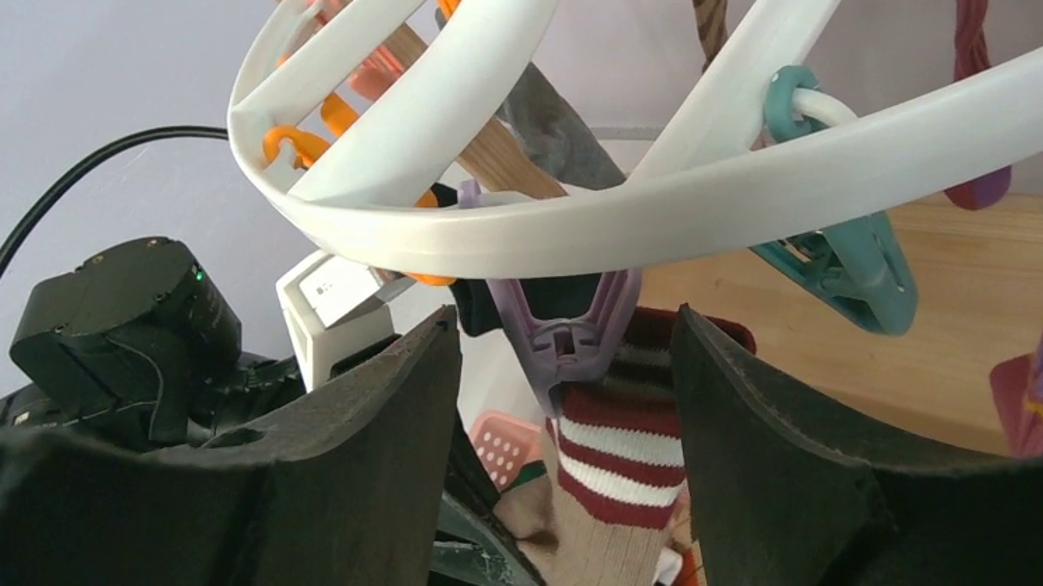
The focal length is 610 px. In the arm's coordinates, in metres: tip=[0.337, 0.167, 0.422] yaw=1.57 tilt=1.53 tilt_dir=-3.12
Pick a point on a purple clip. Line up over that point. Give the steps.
Purple clip: pixel (562, 327)
Going straight down, the gripper lands at: (578, 328)
Gap right in the image: about -0.004 m
Gap up in the image: about 0.000 m
Image right, in the arm's axes = (cos(yaw), sin(yaw)) = (cos(1.57), sin(1.57)) = (0.001, 1.000)
Image up, in the arm's axes = (-sin(yaw), cos(yaw)) = (-1.000, 0.001)
Move = gap right * image right + gap up * image up = -0.004 * (0.001, 1.000) + 0.000 * (-1.000, 0.001) = (0.000, -0.004) m
Goal = tip + move = (0.337, 0.167) + (0.000, -0.004) = (0.337, 0.163) m
Length of the move = sqrt(0.000^2 + (-0.004)^2) = 0.004 m
Already lined up (within 0.02 m)? 0.004 < 0.02, so yes
